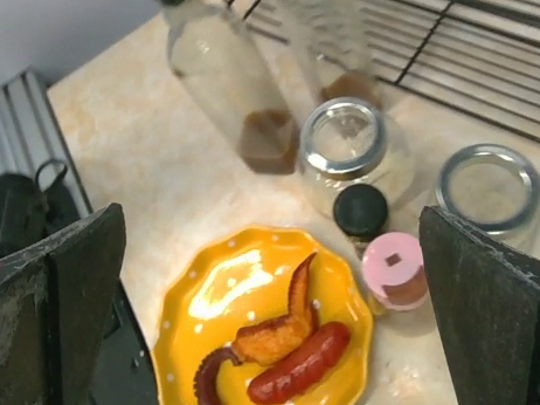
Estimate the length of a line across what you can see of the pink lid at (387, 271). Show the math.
Real size: about 4.7 cm
Opposite edges: (374, 295), (409, 234)
Size in pixels = sqrt((409 - 374)^2 + (295 - 234)^2) = 70 px
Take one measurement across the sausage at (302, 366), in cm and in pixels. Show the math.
Real size: about 2.9 cm
Opposite edges: (291, 352), (314, 383)
Size in pixels = sqrt((314 - 291)^2 + (383 - 352)^2) = 39 px
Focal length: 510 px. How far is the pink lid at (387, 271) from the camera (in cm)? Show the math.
Distance from the camera = focal length * real size / size in pixels = 510 * 4.7 / 70 = 34.2 cm
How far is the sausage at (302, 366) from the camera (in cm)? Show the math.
Distance from the camera = focal length * real size / size in pixels = 510 * 2.9 / 39 = 37.9 cm
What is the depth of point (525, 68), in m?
0.495
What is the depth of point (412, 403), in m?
0.393
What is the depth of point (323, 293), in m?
0.441
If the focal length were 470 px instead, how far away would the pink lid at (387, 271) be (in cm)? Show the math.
Distance from the camera = focal length * real size / size in pixels = 470 * 4.7 / 70 = 31.6 cm
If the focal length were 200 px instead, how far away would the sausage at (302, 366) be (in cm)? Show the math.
Distance from the camera = focal length * real size / size in pixels = 200 * 2.9 / 39 = 14.9 cm
